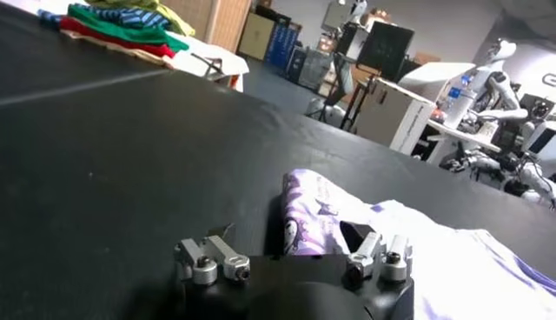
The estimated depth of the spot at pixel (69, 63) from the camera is 453 millimeters.
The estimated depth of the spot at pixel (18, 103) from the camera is 296 millimeters.
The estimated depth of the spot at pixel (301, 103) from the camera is 4699 millimeters.
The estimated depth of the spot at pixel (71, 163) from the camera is 240 millimeters.
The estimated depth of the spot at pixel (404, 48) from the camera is 2020 millimeters.
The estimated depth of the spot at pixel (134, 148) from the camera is 295 millimeters.
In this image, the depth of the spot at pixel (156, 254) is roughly 188 millimeters.
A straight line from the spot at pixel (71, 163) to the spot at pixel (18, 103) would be 127 millimeters long.
